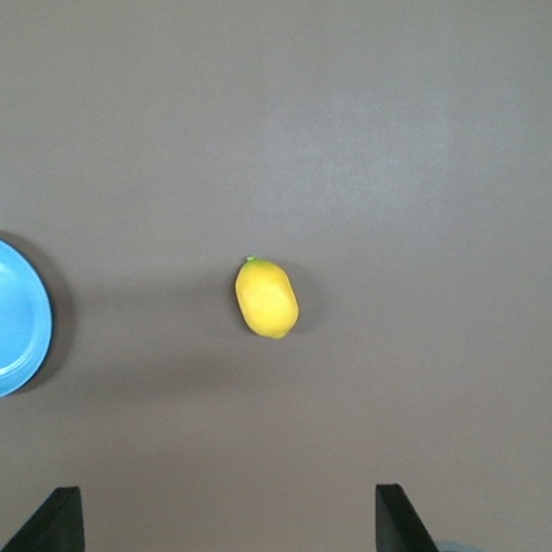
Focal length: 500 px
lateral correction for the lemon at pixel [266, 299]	Right.
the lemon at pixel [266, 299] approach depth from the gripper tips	36.0 cm.
